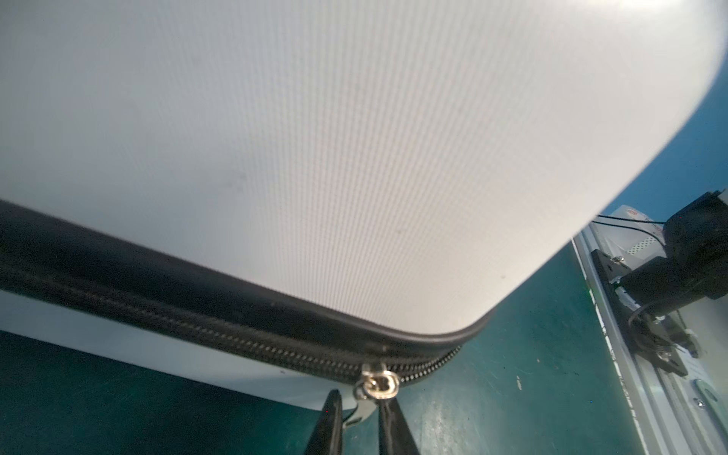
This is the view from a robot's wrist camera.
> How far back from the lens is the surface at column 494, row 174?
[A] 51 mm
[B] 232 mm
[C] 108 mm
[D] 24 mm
[A]
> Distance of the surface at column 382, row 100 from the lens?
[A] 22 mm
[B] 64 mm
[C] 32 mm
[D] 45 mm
[D]
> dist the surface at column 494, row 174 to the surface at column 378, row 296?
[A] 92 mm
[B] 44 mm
[B]
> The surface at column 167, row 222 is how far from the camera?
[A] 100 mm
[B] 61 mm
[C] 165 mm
[B]
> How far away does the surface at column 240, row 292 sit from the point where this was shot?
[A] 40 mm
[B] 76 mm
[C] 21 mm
[B]
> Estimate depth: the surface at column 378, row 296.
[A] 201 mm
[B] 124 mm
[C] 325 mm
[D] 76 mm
[D]
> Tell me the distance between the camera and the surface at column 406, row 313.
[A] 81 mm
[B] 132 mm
[A]
